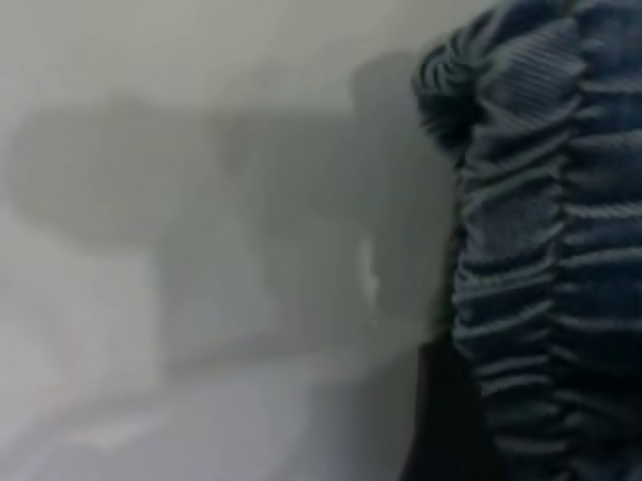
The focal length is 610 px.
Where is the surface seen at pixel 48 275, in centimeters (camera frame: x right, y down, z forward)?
(-5.9, 0.6, 13.1)

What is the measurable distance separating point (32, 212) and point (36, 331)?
0.082ft

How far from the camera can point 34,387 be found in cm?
12.8

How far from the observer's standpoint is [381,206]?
147 mm

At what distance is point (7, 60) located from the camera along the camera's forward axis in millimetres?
134

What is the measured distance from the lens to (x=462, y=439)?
91mm

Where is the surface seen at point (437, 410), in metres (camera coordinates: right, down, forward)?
(0.018, 0.026, 0.099)

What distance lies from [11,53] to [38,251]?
0.044 meters

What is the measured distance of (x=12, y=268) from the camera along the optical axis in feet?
0.425

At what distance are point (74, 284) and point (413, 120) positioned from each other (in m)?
0.087

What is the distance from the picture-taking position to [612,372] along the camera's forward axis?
11.9 centimetres

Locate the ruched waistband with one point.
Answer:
(542, 251)

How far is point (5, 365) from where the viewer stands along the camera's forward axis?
12.7cm

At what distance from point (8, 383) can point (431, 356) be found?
0.086 m

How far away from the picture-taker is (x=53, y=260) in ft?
0.431
